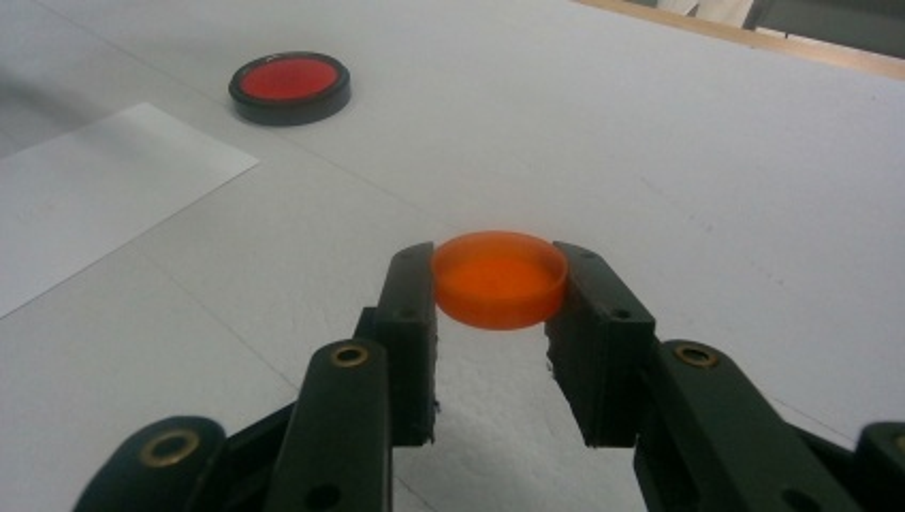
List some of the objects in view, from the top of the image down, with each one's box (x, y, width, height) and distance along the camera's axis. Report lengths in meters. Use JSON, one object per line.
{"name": "red and black disc", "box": [228, 51, 122, 75], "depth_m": 0.262}
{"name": "white paper sheet", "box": [0, 105, 258, 213], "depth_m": 0.210}

